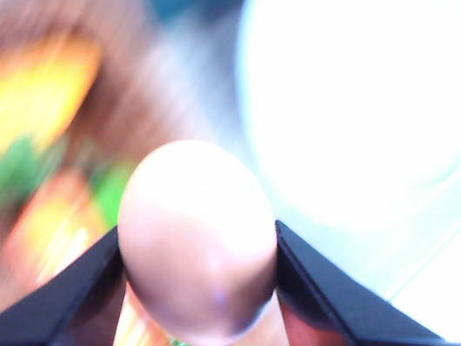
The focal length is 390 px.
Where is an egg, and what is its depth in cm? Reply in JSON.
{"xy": [197, 235], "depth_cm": 9.4}
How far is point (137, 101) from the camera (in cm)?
23.7
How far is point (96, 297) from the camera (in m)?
0.09
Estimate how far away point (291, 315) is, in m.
0.10
